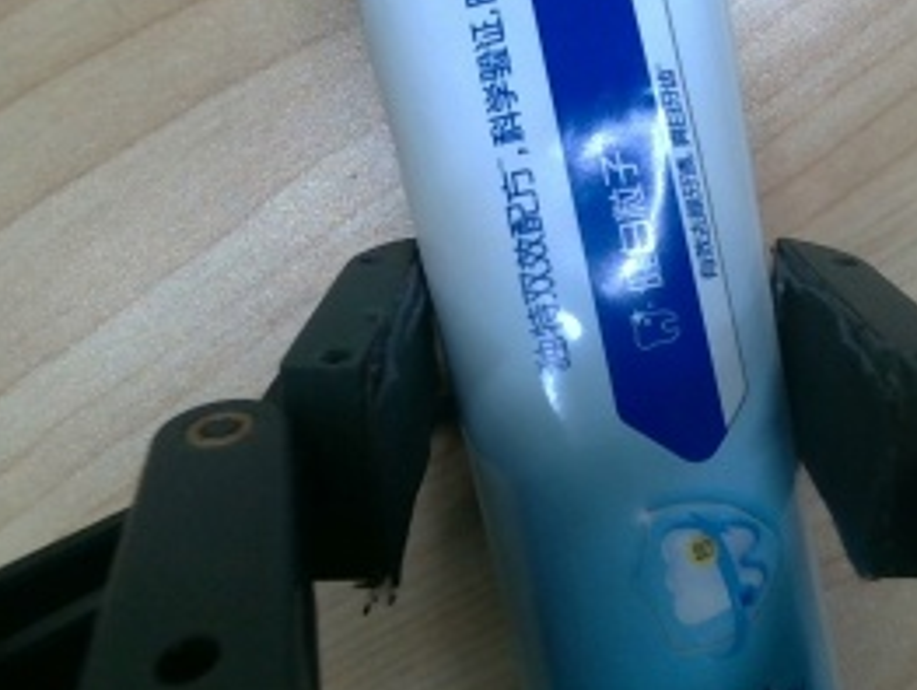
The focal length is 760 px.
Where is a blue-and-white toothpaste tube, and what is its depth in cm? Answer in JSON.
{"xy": [544, 8], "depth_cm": 7.5}
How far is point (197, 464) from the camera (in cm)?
6.5
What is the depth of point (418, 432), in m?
0.086
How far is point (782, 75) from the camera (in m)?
0.109
